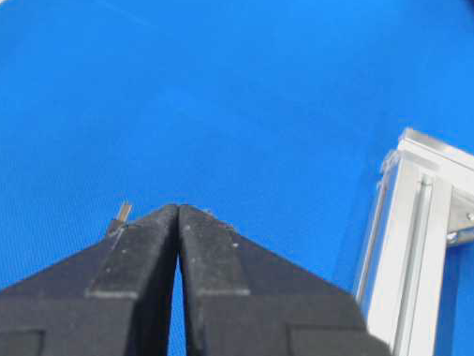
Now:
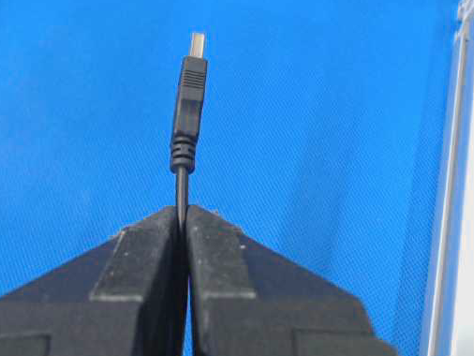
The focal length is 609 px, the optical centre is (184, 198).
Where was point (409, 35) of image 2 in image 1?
[339, 178]
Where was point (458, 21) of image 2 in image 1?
[381, 173]
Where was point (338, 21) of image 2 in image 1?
[280, 154]
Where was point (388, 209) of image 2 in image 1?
hidden
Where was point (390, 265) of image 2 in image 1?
out of view
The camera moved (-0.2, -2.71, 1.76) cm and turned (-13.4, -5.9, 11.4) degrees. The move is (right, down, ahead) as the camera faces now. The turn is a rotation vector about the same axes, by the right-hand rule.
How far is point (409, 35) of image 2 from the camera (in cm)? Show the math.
Same point in image 1: (339, 178)
Lens distortion: small
Without the rotation = (339, 178) rotated by (13.4, 5.9, -11.4) degrees = (393, -11)
Parallax in y = -11 - 35 = -46 px
Pixels from centre = -11 - 198 = -209 px
Depth = (focal length * move down - pixels from centre * move ahead) / parallax = (609 * (-2.71) - (-209) * 1.76) / (-46) = (-1650.39 - (-367.84)) / (-46) = -1282.55 / (-46) = 27.9 cm
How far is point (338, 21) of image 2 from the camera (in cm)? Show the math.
Same point in image 1: (280, 154)
Lens distortion: small
Without the rotation = (280, 154) rotated by (13.4, 5.9, -11.4) degrees = (326, -23)
Parallax in y = -23 - 21 = -44 px
Pixels from centre = -23 - 198 = -221 px
Depth = (focal length * move down - pixels from centre * move ahead) / parallax = (609 * (-2.71) - (-221) * 1.76) / (-44) = (-1650.39 - (-388.96)) / (-44) = -1261.43 / (-44) = 28.7 cm
